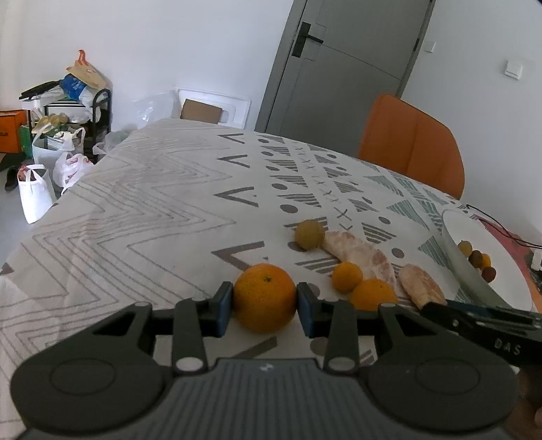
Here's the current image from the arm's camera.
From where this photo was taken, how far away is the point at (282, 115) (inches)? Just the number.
60.7

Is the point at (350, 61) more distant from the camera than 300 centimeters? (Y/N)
N

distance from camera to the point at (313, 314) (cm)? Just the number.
10.4

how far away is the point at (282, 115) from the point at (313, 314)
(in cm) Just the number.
159.9

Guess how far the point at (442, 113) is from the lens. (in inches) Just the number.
44.2

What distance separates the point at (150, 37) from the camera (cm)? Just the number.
115.2

